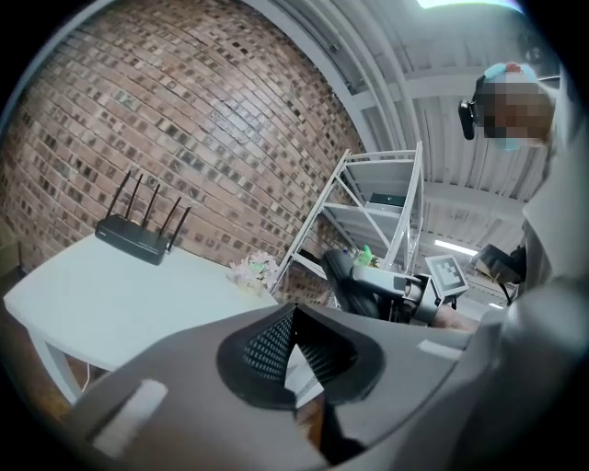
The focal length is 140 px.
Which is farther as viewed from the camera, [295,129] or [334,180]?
[334,180]

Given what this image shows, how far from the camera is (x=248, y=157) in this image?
0.670 metres

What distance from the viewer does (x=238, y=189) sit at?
685mm

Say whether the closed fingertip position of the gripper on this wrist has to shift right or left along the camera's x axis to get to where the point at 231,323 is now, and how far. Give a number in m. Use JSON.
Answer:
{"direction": "left", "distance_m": 0.045}

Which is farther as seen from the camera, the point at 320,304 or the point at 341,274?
the point at 320,304

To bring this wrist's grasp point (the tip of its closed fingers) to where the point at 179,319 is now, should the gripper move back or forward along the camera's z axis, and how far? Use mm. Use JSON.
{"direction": "forward", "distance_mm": 136}

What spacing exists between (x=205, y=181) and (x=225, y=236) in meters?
0.299

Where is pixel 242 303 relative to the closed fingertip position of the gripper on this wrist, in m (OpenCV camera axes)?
(-0.207, 0.214, 0.385)

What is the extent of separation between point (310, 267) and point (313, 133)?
3.019 feet

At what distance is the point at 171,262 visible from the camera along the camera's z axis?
1.399ft

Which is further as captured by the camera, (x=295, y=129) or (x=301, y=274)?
(x=301, y=274)

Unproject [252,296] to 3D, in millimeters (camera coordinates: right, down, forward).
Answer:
(-187, 284, 595)

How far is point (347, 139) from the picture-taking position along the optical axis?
1.086 m

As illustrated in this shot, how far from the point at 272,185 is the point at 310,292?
1.027 meters

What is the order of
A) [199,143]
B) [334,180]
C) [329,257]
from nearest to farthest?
[329,257] < [199,143] < [334,180]

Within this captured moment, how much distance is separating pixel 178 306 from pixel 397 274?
479 mm

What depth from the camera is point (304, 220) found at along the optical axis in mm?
1009

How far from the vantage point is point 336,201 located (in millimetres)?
1178

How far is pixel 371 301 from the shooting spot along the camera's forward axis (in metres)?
0.165

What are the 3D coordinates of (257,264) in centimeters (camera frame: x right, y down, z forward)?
(-15.7, 12.9, 58.7)

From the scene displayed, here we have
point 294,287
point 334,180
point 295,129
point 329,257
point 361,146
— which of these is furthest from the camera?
point 361,146

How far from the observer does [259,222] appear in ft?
2.644

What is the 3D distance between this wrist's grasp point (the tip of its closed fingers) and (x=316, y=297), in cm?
142.0

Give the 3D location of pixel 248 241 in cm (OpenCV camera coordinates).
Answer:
(-26.0, 3.8, 79.3)

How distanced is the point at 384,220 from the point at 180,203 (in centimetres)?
104.7

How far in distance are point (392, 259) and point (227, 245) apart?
816 millimetres

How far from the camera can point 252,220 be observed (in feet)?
2.546
